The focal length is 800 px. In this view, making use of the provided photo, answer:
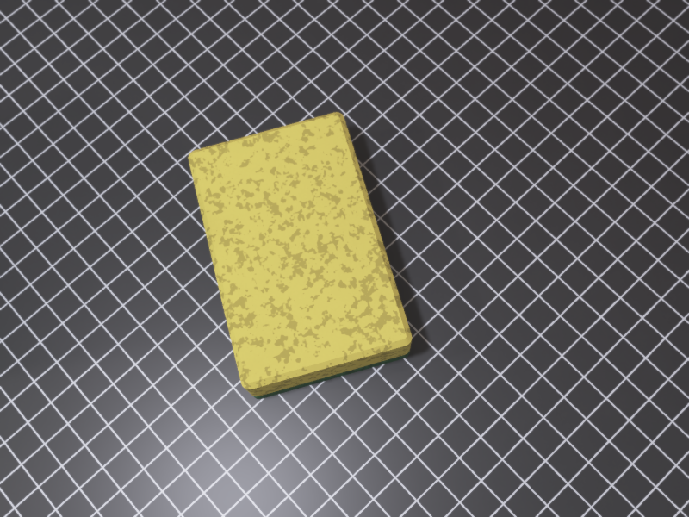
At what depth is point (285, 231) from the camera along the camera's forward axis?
0.29 metres

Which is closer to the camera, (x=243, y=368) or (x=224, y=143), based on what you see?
(x=243, y=368)

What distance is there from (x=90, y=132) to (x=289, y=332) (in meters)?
0.13

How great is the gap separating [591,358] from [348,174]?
115 mm

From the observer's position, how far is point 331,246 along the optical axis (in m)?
0.29

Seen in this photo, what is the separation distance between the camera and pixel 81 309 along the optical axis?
0.32 metres

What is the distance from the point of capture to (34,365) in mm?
311

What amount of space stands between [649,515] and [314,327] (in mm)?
137

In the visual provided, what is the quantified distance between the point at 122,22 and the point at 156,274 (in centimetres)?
12.1

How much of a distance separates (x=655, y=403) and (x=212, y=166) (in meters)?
0.19

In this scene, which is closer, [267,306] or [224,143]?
[267,306]

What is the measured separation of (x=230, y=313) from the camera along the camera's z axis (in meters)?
0.29

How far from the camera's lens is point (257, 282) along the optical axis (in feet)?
0.95

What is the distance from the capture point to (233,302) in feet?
0.94

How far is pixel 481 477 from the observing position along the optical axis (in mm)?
290

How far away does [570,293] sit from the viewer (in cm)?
31.0

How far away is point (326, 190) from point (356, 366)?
0.07 m

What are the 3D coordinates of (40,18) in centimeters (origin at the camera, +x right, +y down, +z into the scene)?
(-13.8, -10.9, 36.0)

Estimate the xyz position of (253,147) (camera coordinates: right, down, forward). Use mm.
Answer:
(-35, -42, 305)

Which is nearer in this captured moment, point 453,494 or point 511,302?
point 453,494

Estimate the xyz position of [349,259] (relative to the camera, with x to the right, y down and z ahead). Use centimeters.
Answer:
(0.2, 0.0, 29.0)
